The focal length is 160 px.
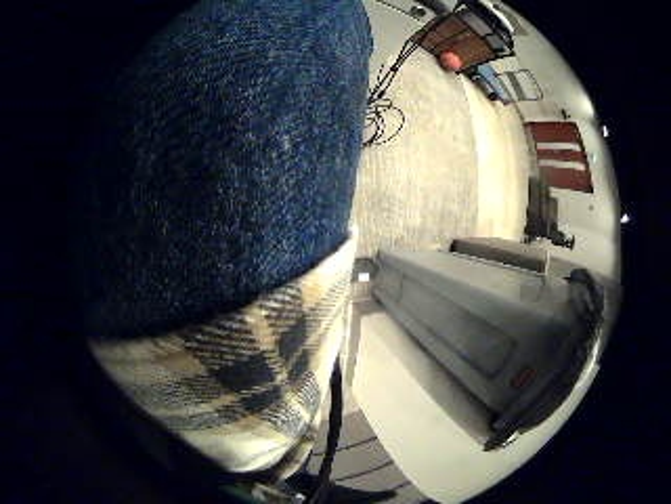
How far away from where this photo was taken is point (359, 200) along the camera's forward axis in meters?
0.63
